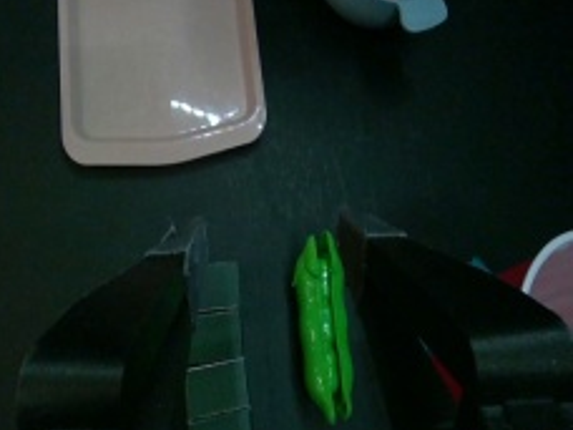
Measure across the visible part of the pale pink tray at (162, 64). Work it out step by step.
Actual size ≈ 13.4 cm
Edge pixels: (61, 16), (252, 11)
Apparent size = √((252 − 61)² + (16 − 11)²) = 191 px
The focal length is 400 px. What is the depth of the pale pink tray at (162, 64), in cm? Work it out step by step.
Depth = focal length × actual size / apparent size = 400 × 13.4 / 191 = 28.1 cm
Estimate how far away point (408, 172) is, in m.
0.289
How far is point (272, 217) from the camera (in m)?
0.264
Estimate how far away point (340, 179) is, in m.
0.279
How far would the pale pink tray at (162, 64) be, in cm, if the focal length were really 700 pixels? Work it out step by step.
Depth = focal length × actual size / apparent size = 700 × 13.4 / 191 = 49.1 cm
